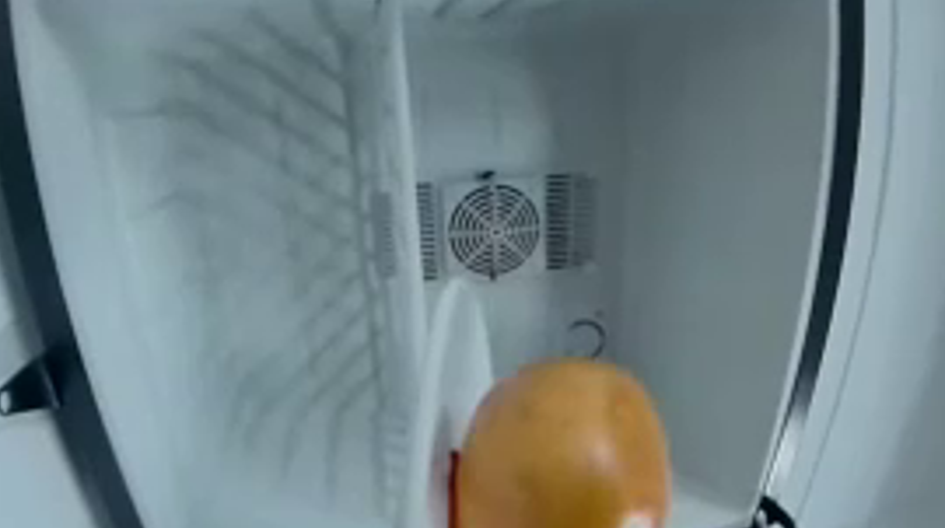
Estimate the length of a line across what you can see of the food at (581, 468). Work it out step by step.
True size ~ 5.9 cm
Edges: (464, 442), (669, 488)
Size in pixels = sqrt((669 - 464)**2 + (488 - 442)**2) = 210 px
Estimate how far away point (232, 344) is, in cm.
46.1
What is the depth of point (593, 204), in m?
0.46
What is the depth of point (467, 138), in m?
0.43
